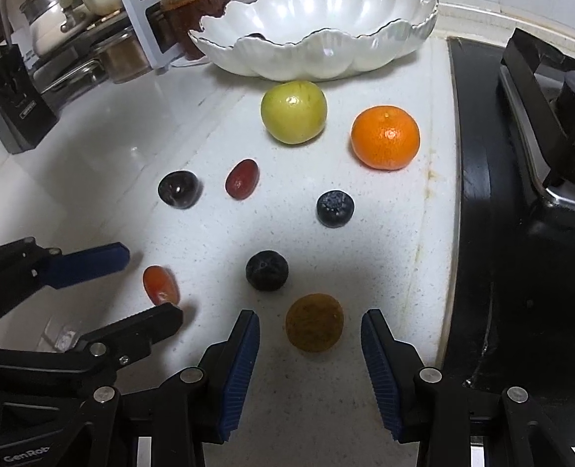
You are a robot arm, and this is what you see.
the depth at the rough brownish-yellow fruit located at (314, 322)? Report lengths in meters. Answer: Its depth is about 0.129 meters.
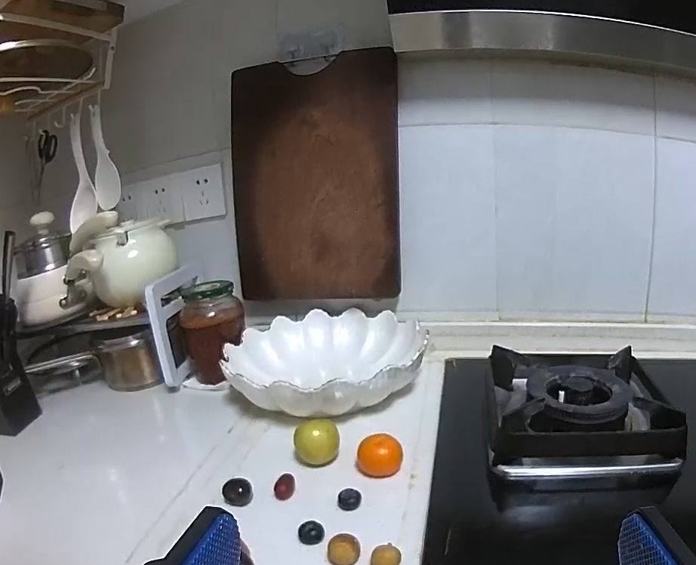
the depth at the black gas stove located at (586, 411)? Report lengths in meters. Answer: Its depth is about 0.407 meters.
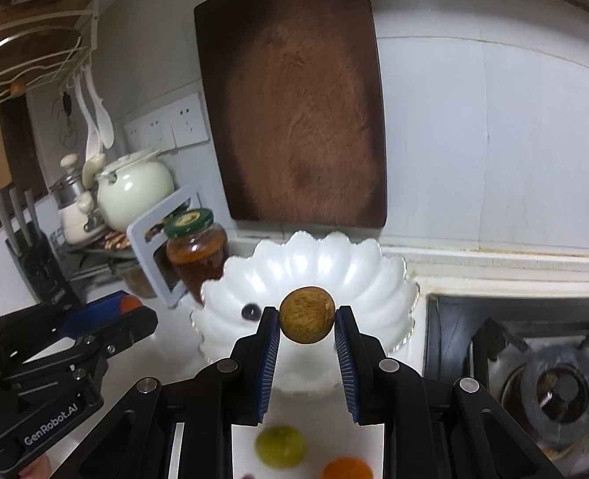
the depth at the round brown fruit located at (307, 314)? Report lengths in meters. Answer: Its depth is about 0.114 meters.
